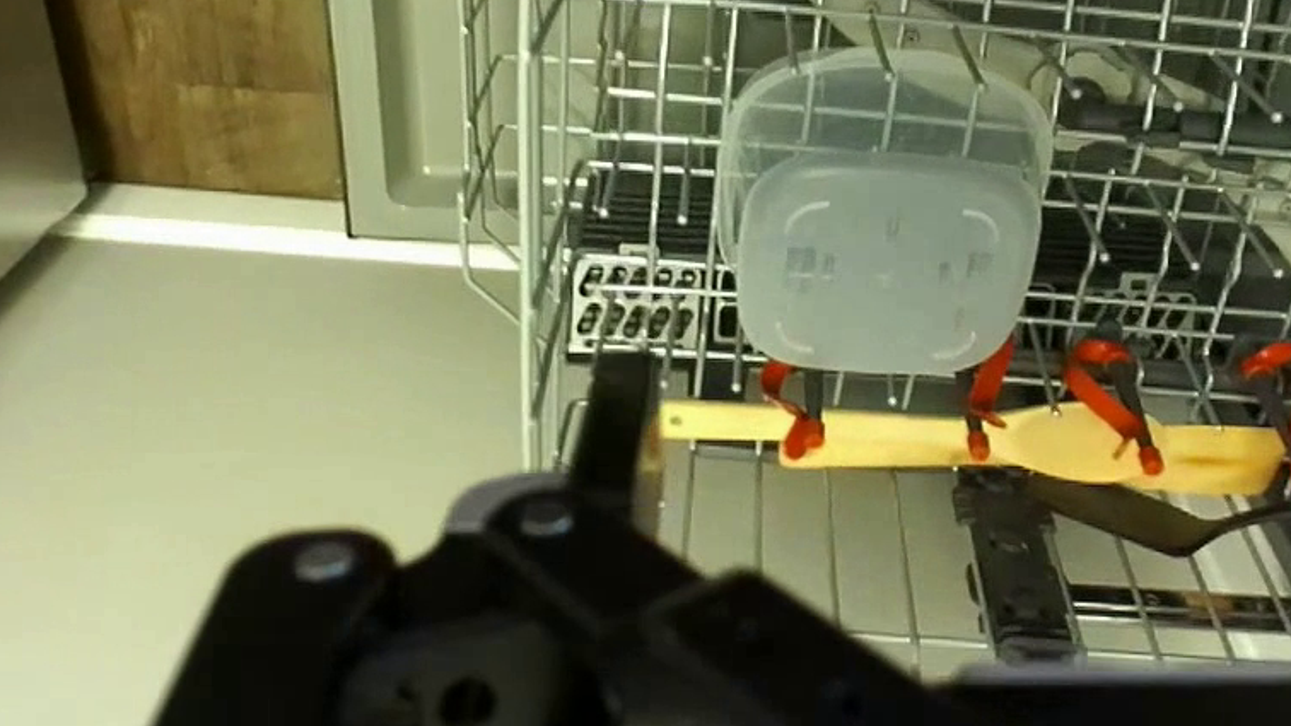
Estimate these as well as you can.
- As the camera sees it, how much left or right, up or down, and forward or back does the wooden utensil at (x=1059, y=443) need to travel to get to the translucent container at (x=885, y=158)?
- 11.4 centimetres left / 14.8 centimetres up / 15.7 centimetres back
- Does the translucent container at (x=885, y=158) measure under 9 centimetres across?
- No
